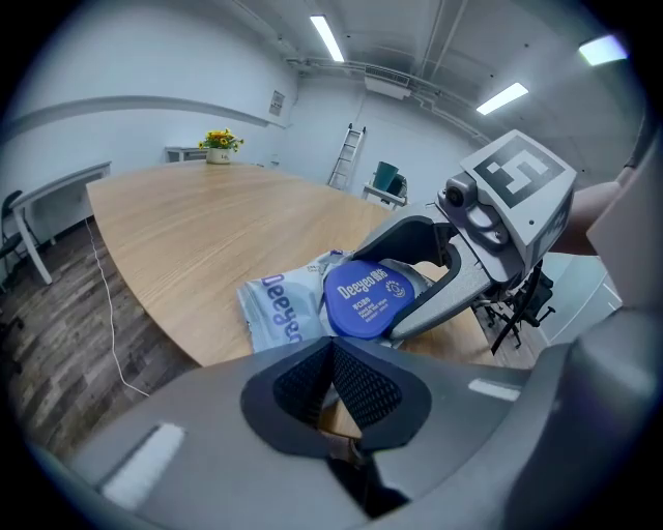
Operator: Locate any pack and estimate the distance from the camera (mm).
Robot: x=277, y=307, 101 millimeters
